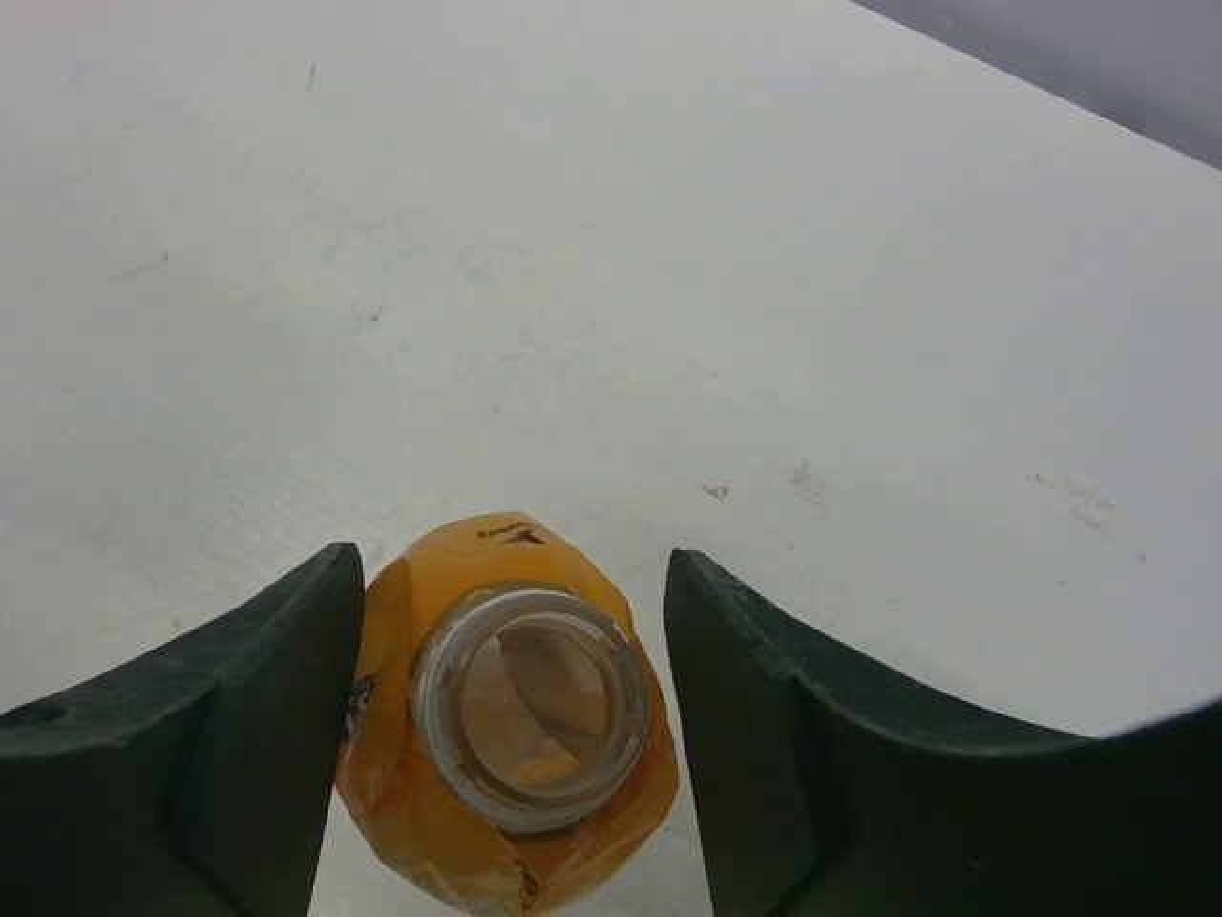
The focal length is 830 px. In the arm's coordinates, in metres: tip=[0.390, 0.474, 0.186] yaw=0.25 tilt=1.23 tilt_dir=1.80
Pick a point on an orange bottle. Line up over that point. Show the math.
Orange bottle: pixel (508, 778)
Going straight down, the gripper lands at: (511, 559)
Gap right in the picture ≈ -0.001 m
Gap up in the picture ≈ -0.037 m
Picture right, in the arm's axes = (cos(yaw), sin(yaw)) = (cos(0.25), sin(0.25)) = (0.969, 0.247)
Picture up, in the arm's axes = (-sin(yaw), cos(yaw)) = (-0.247, 0.969)
Move = gap right · picture right + gap up · picture up = -0.001 · (0.969, 0.247) + (-0.037) · (-0.247, 0.969) = (0.008, -0.036) m
Goal = tip + move = (0.390, 0.474) + (0.008, -0.036) = (0.398, 0.438) m
Distance to move = √(0.008² + (-0.036)²) = 0.037 m
Lined up to begin with (within 0.02 m)? 0.037 ≥ 0.02, so no
